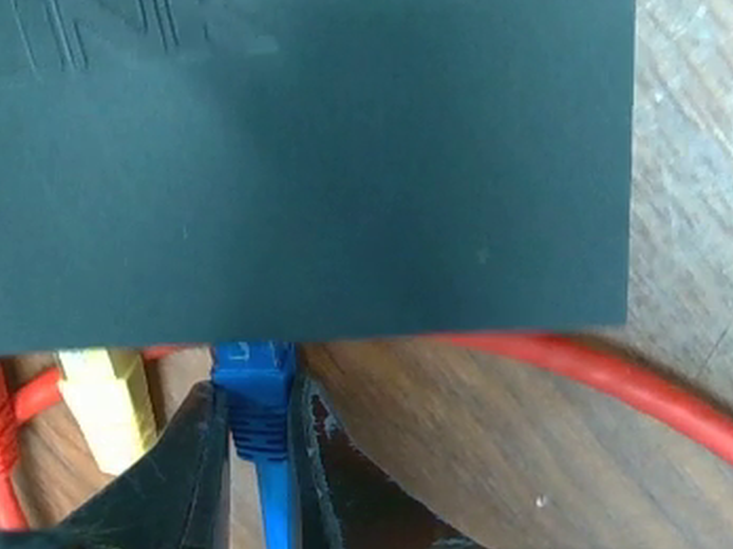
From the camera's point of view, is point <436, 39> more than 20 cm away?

Nope.

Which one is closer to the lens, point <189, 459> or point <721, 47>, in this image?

Point <189, 459>.

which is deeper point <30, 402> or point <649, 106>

Point <30, 402>.

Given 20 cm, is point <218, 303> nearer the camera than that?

Yep.

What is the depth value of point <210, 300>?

11.3 cm.

